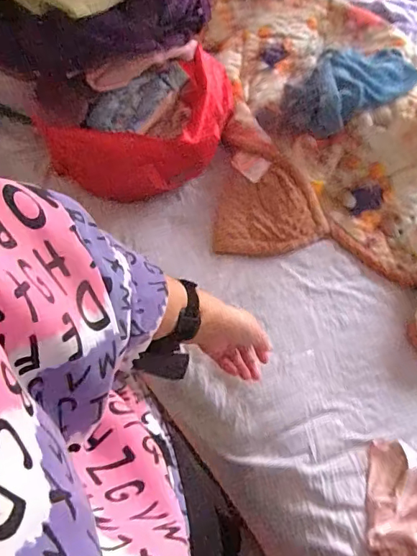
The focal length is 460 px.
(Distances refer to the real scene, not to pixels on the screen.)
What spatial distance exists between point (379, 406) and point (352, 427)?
0.231 ft

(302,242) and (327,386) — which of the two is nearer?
(327,386)

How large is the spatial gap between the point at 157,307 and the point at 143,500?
17.0cm

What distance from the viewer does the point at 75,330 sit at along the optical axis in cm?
26.3

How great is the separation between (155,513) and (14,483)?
0.528ft

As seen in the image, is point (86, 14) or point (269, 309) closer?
point (86, 14)

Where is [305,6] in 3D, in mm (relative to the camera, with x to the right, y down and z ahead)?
(303, -847, 1342)

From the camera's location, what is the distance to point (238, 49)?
1.344m

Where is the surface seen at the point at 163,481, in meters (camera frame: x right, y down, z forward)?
(-0.032, 0.141, 0.344)

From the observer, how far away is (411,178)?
107.1cm

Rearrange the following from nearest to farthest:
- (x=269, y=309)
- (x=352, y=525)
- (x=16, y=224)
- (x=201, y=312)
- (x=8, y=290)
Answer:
(x=8, y=290) → (x=16, y=224) → (x=201, y=312) → (x=352, y=525) → (x=269, y=309)

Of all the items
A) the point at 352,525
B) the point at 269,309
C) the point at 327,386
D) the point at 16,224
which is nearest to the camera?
the point at 16,224

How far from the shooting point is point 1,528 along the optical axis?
0.171m

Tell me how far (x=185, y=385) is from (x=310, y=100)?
73.1 centimetres

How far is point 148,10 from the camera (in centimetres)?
87.3

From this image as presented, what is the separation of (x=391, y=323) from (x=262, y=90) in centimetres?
76.1

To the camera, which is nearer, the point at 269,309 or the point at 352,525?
the point at 352,525

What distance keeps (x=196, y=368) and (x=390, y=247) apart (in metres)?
0.518

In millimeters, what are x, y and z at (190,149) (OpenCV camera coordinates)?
(-42, -305, 1047)

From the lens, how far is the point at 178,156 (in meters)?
1.066

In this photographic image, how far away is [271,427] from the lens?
0.897m

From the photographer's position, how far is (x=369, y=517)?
32.69 inches

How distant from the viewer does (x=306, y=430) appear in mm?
881
